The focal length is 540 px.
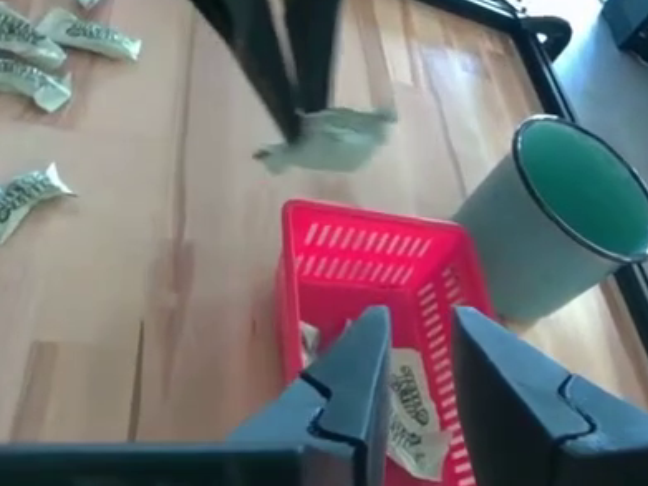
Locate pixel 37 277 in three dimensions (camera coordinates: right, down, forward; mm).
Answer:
(-134, 16, 269)

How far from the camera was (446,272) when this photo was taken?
315mm

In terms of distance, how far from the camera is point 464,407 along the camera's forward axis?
98mm

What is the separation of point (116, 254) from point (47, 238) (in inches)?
1.28

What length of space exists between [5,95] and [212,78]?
125mm

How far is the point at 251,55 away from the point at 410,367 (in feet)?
0.643

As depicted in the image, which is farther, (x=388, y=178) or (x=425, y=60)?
(x=425, y=60)

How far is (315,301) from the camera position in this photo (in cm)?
31.2

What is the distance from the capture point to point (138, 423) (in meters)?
0.248

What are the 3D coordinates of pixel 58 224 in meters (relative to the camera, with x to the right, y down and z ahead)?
(-0.133, -0.009, 0.288)

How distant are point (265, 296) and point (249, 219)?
0.052m

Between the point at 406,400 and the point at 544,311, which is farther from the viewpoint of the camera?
the point at 544,311

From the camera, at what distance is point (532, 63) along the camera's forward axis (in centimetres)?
57.4

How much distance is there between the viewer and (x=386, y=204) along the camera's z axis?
37.9 centimetres

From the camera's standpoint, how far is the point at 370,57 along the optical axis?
0.475m

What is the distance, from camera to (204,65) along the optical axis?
392mm

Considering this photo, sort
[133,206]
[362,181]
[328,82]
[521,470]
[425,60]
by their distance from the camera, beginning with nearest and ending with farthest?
[521,470], [328,82], [133,206], [362,181], [425,60]

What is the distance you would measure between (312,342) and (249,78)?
15.5 centimetres

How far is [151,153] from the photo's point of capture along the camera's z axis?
0.333m

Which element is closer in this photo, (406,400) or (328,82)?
(328,82)

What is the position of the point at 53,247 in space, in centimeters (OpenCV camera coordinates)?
(-13.2, 0.2, 28.0)

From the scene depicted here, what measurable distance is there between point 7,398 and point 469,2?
1.816 feet

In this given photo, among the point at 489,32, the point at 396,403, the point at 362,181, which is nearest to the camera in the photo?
the point at 396,403
